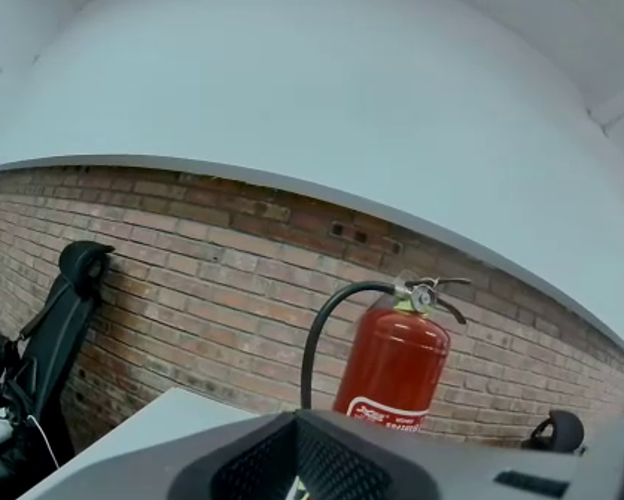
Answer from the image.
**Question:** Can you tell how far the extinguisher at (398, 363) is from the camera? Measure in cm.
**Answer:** 23.0 centimeters.

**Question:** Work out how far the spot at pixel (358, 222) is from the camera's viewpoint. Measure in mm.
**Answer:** 720 millimeters.

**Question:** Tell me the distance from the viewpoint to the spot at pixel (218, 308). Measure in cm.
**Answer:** 63.9 centimeters.

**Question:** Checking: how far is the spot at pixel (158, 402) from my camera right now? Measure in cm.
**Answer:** 44.7 centimeters.

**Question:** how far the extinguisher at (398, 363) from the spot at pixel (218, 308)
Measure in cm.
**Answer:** 56.8 centimeters.

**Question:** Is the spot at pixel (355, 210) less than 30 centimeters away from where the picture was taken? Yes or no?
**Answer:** No.

